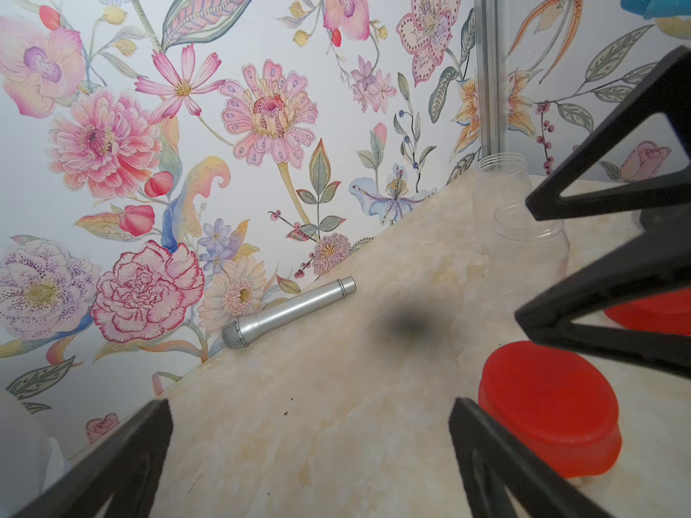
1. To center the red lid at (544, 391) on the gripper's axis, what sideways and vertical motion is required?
13.7 centimeters to the right, 5.7 centimeters down
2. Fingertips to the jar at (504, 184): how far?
~40.4 centimeters
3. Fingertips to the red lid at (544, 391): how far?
~15.8 centimeters
